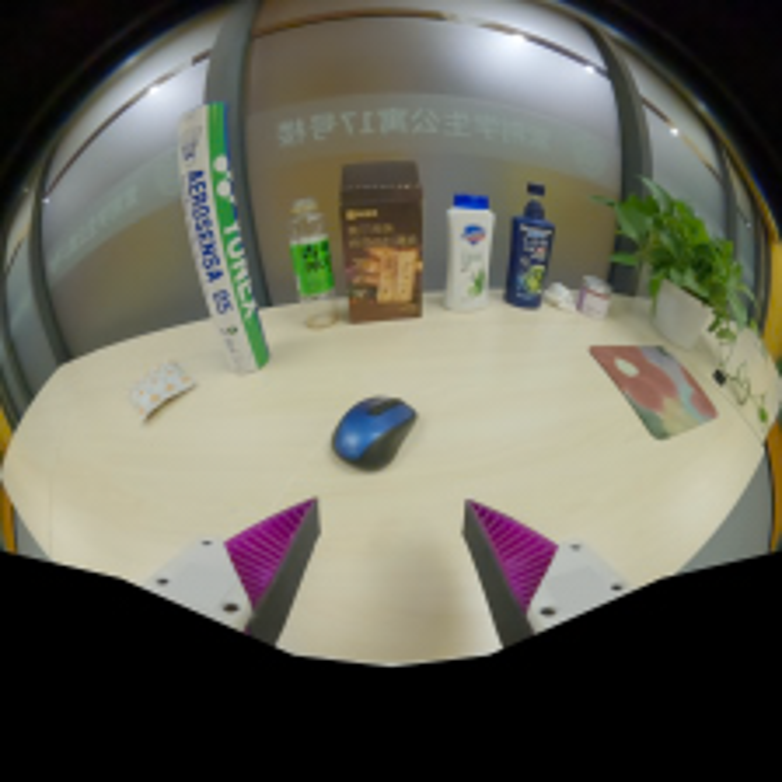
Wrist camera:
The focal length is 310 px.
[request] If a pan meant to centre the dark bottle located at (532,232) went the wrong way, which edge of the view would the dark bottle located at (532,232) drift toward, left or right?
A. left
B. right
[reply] B
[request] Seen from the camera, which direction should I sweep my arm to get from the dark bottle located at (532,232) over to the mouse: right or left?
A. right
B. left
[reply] B
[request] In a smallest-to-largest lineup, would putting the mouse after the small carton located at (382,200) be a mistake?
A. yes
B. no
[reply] A
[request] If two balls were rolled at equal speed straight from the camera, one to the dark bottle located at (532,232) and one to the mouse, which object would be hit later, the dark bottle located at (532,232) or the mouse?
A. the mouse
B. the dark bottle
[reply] B
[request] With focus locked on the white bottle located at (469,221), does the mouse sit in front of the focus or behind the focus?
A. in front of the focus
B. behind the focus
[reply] A
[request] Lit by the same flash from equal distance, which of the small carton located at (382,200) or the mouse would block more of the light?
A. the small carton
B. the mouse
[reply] A
